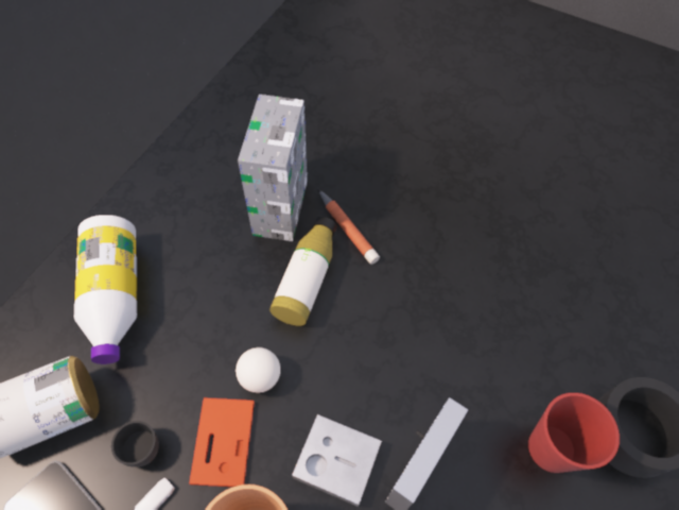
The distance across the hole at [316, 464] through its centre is 2.4 cm.
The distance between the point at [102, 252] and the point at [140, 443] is 22.7 cm.
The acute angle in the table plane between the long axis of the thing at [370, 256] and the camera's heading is 36°.
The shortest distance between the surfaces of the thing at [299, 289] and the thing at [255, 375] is 5.0 cm.
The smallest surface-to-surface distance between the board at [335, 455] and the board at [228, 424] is 5.2 cm.
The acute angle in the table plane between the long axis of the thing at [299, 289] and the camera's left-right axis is 72°.
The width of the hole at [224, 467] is 1.2 cm.
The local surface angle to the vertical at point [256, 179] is 0°.
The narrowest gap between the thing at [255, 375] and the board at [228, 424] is 1.0 cm.
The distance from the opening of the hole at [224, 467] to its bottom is 0.4 cm.
